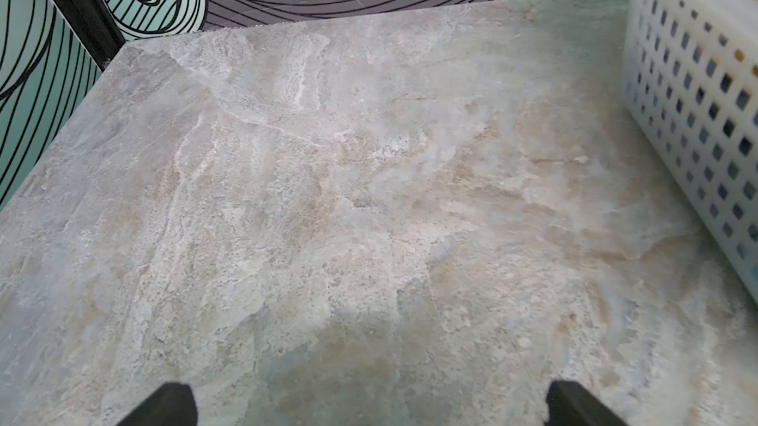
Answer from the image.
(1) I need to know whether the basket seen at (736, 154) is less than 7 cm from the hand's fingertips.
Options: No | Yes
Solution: No
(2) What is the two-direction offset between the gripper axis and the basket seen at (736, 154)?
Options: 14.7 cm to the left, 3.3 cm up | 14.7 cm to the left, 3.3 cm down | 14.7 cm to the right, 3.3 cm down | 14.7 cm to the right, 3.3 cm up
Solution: 14.7 cm to the right, 3.3 cm up
